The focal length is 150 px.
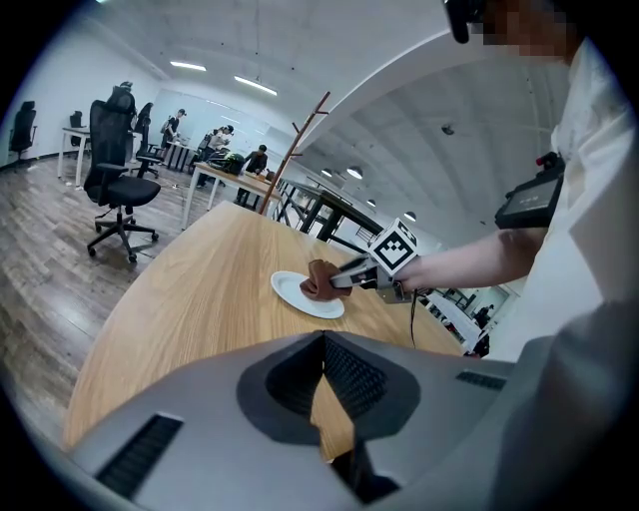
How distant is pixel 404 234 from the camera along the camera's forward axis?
0.829 feet

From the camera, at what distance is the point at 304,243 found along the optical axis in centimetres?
65.5

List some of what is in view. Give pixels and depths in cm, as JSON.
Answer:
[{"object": "cloth", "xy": [321, 280], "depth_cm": 31.7}, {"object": "plate", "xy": [300, 297], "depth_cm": 30.7}]

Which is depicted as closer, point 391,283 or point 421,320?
point 391,283

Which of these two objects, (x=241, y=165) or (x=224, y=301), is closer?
(x=224, y=301)

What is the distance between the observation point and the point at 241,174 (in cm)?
173.4

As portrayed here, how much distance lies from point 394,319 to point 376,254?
32.4 centimetres

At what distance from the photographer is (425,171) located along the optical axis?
3.478m

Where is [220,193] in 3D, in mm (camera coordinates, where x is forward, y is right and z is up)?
(3237, -2526, 1589)

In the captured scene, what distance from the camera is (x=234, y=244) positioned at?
35.3 centimetres

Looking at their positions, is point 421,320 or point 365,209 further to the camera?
point 365,209

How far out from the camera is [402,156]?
349.2cm

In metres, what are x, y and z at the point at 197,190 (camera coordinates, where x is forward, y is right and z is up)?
(2.649, -2.742, 1.470)

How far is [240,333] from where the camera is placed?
0.174 m

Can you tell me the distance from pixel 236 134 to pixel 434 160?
5775 mm

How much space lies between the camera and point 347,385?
6.9cm

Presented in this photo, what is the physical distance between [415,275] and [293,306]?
24.8 centimetres

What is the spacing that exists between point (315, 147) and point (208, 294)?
665.5 cm
